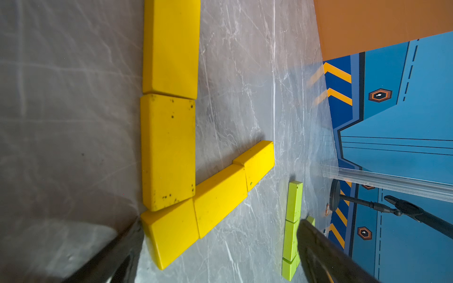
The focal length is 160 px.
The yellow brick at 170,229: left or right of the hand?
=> Left, that's it.
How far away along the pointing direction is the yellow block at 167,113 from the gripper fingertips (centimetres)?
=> 2 centimetres in the pointing direction.
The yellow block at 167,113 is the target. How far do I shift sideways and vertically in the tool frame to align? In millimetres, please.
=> Move the gripper 30 millimetres left and 60 millimetres up.
